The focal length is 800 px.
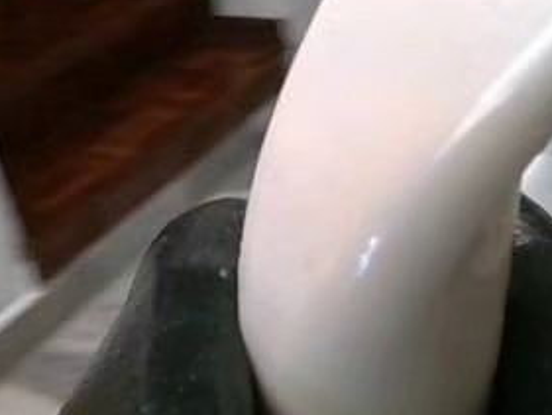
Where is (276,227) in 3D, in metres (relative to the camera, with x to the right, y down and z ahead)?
(0.000, 0.001, 0.060)

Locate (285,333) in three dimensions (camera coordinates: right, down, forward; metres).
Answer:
(0.001, 0.009, 0.059)

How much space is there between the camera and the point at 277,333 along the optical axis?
0.060 m

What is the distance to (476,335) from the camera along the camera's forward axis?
2.31 inches

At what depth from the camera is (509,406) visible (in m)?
0.062

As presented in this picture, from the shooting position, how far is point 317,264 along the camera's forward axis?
0.057 metres

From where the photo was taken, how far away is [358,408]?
0.059 m

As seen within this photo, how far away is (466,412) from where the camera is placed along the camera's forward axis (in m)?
0.062

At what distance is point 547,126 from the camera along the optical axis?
0.066 meters

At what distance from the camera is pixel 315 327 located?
0.188 feet

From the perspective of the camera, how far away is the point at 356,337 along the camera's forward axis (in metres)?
0.057
